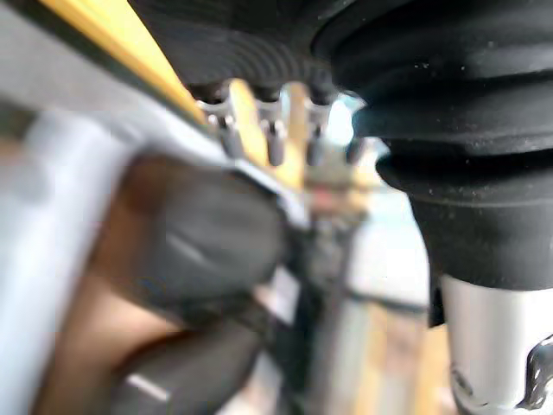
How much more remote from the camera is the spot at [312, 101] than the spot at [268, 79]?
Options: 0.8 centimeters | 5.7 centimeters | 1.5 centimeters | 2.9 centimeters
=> 2.9 centimeters
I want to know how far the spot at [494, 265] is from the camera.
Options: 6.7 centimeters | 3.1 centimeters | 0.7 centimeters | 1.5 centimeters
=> 6.7 centimeters
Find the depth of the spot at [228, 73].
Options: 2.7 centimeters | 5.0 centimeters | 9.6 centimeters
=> 9.6 centimeters
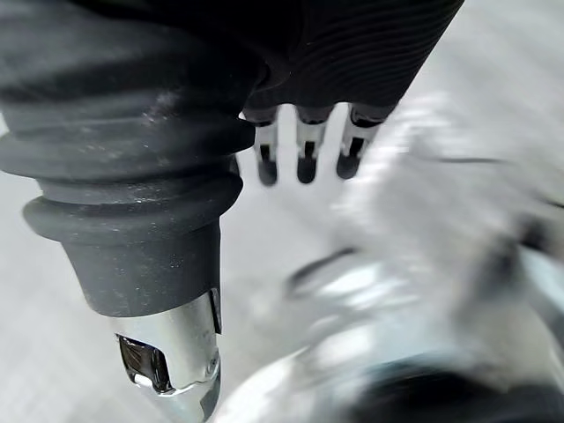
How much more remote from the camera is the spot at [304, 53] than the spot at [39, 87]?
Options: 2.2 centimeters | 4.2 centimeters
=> 2.2 centimeters
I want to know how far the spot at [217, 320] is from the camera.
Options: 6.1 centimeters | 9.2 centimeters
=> 9.2 centimeters
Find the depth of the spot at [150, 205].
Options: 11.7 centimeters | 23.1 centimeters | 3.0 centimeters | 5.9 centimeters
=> 5.9 centimeters
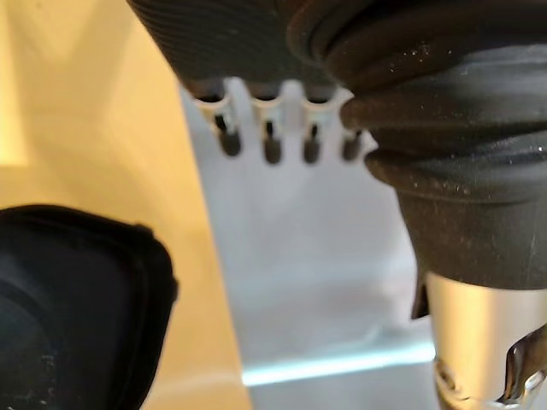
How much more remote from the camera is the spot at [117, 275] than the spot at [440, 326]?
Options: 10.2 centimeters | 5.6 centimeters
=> 10.2 centimeters
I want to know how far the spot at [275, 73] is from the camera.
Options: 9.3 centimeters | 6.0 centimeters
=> 9.3 centimeters
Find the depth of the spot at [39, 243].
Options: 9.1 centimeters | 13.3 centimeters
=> 13.3 centimeters
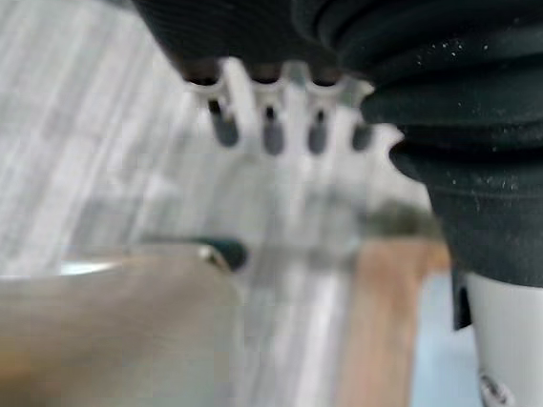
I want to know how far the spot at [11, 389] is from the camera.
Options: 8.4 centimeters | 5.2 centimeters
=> 8.4 centimeters
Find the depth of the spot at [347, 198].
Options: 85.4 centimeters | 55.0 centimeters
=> 55.0 centimeters
